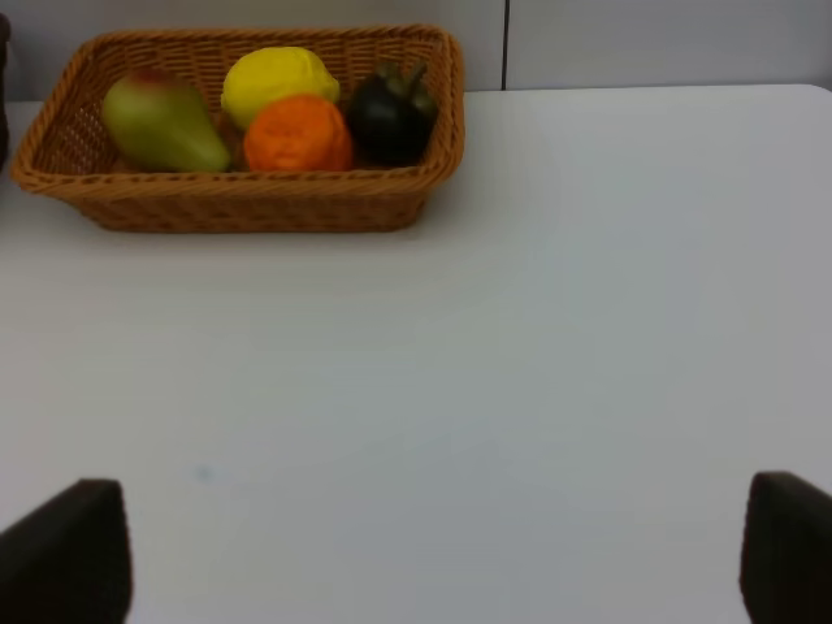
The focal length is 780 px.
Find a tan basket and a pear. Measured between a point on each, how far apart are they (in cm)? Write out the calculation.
Tan basket: at (68, 159), depth ~ 55.3 cm
Pear: at (154, 116), depth ~ 54.2 cm
Offset across the image ~ 6.9 cm
Depth offset = 55.3 - 54.2 = 1.1 cm
Distance = sqrt(offset across the image**2 + depth offset**2) = sqrt(6.9**2 + 1.1**2) = 7.0 cm
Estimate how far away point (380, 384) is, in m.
0.46
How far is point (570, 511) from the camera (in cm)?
39.7
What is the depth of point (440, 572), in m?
0.38
